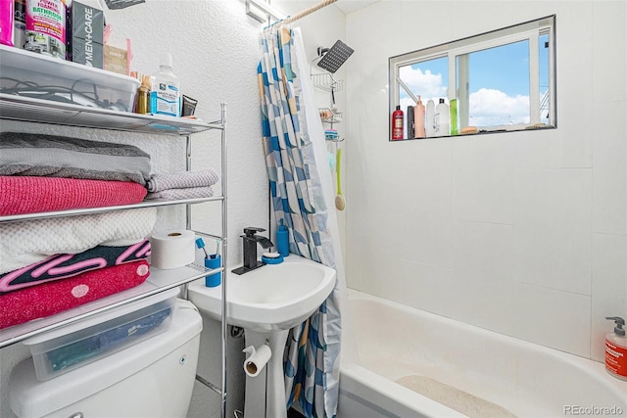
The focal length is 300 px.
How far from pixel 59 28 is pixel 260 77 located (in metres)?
0.89

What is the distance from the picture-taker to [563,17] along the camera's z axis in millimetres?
1387

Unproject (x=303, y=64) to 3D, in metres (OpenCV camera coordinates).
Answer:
(-0.05, -0.64, 1.31)

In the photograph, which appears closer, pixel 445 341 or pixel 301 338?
pixel 301 338

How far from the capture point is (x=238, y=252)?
142 centimetres

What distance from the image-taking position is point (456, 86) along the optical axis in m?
1.79

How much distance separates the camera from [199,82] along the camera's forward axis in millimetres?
1193

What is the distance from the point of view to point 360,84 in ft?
6.79

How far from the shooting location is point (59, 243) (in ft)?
2.09

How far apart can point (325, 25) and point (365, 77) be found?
42 cm

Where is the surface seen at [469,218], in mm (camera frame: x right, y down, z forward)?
(884, 55, 1681)

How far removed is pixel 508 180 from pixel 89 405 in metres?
1.86

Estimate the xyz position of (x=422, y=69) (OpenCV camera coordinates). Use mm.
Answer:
(709, -903, 1928)

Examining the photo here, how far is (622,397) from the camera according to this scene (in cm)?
119

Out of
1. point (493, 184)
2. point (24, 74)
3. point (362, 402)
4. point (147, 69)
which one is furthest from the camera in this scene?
point (493, 184)

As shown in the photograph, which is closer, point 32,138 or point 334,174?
point 32,138

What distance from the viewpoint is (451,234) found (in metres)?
1.75

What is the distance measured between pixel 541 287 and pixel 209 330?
162 cm

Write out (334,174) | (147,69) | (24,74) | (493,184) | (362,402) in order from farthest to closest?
(334,174), (493,184), (362,402), (147,69), (24,74)

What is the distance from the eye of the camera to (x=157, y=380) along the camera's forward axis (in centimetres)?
79

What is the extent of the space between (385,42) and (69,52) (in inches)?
70.5

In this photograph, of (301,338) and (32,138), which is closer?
(32,138)

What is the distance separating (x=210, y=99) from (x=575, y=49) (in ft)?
5.46
